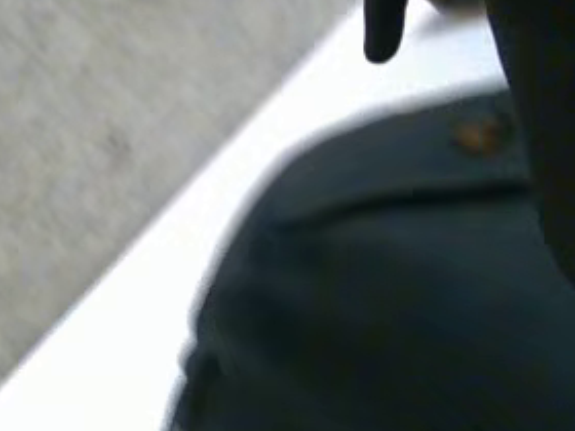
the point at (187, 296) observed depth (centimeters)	52.0
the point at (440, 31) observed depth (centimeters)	62.3
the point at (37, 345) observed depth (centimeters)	64.2
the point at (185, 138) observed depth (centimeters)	73.6
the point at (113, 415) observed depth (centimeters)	44.9
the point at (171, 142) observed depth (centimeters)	72.7
